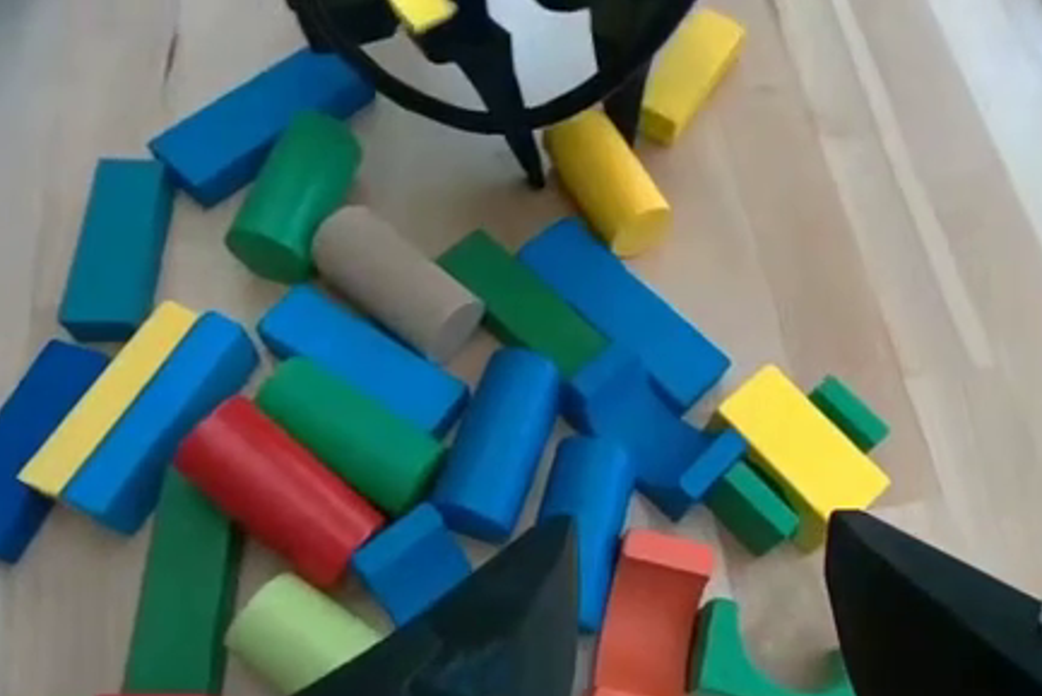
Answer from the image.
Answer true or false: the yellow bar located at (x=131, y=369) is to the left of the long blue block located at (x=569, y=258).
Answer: True.
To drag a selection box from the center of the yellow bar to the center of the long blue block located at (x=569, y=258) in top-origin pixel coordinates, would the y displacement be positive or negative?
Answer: Negative.
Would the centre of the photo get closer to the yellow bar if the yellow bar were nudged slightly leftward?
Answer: No.
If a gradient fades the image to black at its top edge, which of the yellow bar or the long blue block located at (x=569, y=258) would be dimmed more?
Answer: The long blue block.
